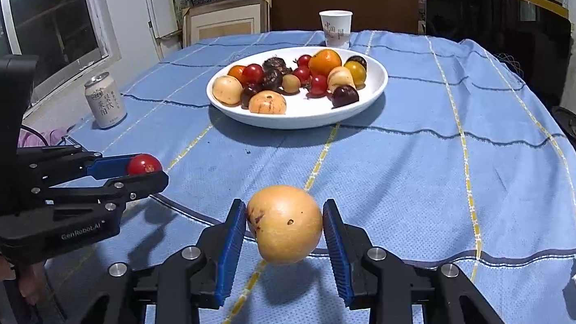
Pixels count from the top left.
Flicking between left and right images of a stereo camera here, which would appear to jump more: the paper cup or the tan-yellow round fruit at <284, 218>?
the tan-yellow round fruit
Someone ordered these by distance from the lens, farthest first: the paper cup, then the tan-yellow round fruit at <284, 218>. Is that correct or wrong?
correct
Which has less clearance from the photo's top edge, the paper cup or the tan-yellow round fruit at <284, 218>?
the paper cup
